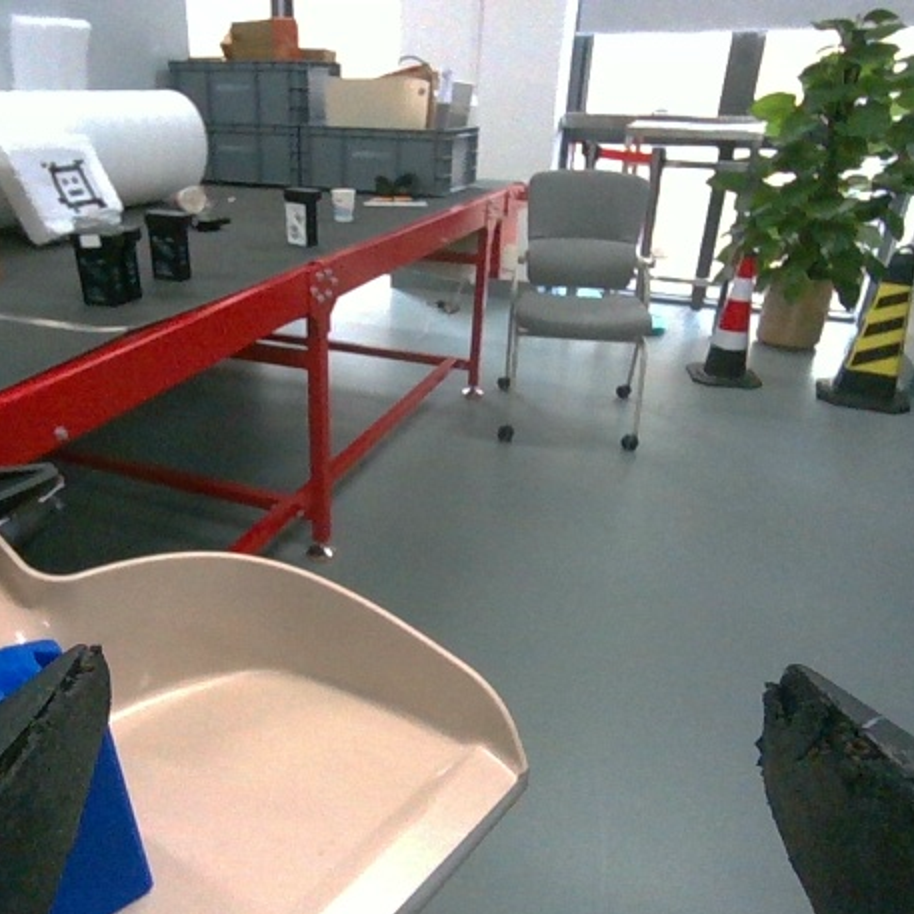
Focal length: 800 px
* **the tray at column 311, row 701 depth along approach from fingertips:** 16.7cm
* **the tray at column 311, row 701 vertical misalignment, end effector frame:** Down: 16.8cm
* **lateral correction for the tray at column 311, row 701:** Left
